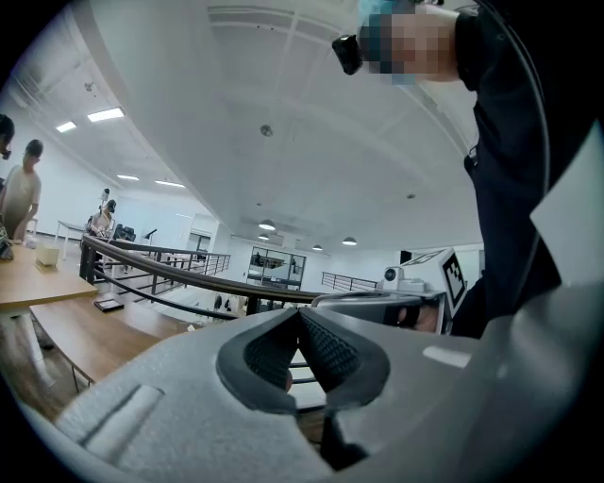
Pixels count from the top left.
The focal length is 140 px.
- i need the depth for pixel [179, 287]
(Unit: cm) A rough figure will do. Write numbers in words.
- Two hundred seventy-two centimetres
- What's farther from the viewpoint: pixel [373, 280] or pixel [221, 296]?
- Pixel [221, 296]
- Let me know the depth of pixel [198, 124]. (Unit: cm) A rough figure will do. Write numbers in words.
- One hundred forty-nine centimetres
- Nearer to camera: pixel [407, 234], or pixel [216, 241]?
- Pixel [407, 234]
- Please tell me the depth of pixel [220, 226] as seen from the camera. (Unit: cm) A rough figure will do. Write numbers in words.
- Five hundred thirty-one centimetres
